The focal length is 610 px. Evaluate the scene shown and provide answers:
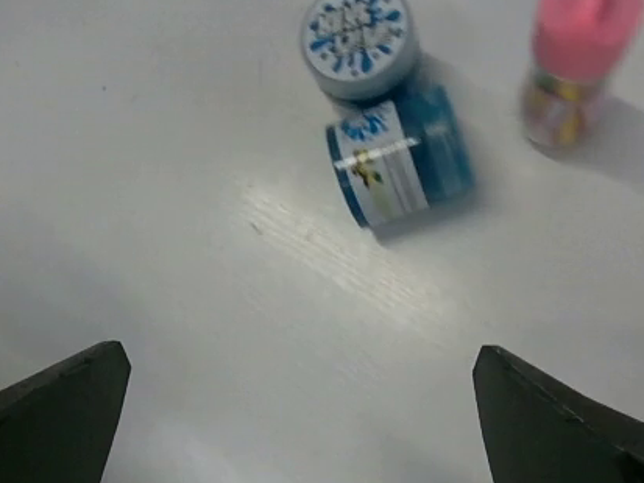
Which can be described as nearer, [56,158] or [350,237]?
[350,237]

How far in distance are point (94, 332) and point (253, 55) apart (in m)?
0.22

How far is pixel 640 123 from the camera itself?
0.36m

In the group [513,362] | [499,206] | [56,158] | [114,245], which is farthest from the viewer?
[56,158]

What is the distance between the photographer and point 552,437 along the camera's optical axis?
0.322ft

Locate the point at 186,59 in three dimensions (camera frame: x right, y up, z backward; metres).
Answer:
(-0.098, 0.130, -0.448)

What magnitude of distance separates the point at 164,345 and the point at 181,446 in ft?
0.22

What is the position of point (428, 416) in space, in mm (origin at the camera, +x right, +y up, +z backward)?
(62, -103, -355)

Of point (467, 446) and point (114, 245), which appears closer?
point (467, 446)

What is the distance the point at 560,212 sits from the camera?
36.0 cm

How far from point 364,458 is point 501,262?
0.14m

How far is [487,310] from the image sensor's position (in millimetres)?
359

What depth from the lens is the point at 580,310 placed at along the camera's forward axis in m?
0.35

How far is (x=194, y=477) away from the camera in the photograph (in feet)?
1.26

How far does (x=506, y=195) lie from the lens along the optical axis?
370mm

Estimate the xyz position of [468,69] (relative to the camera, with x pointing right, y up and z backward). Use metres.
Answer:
(0.092, 0.108, -0.392)

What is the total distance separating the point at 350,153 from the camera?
333mm

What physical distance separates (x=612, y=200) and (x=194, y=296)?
26.6 centimetres

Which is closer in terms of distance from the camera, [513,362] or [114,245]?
[513,362]

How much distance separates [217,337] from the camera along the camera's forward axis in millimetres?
399

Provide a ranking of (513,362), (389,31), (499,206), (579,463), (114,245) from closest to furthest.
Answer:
(579,463) → (513,362) → (389,31) → (499,206) → (114,245)

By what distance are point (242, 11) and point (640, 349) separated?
1.116ft

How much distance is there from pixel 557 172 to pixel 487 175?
0.04 m
